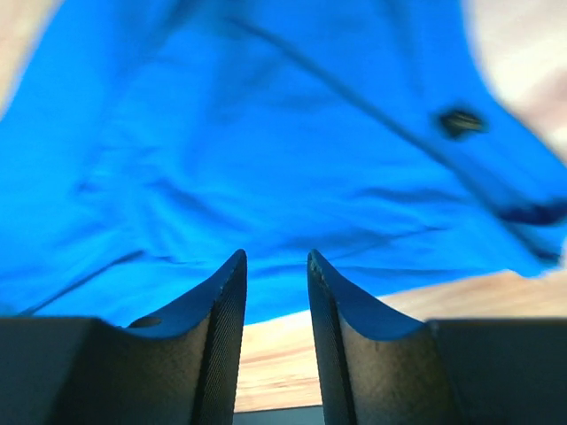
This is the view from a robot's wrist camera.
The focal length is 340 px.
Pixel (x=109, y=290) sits 33cm from the camera.
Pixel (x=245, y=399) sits 48cm from the camera.
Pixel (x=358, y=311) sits 8cm from the camera.
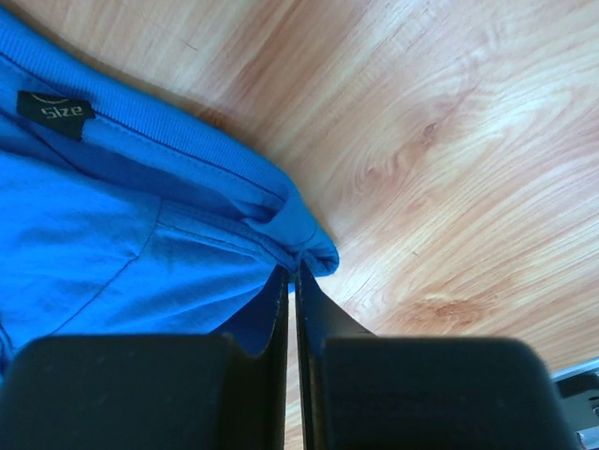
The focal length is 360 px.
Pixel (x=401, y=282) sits 16cm from the camera.
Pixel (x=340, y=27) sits 9cm from the camera.
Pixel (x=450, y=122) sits 11cm from the camera.
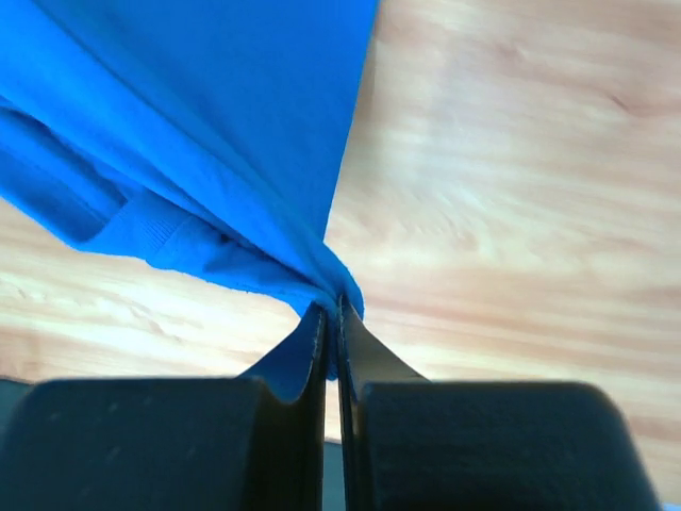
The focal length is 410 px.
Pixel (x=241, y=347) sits 26cm from the camera.
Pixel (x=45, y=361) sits 29cm from the camera.
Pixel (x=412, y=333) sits 25cm from the camera.
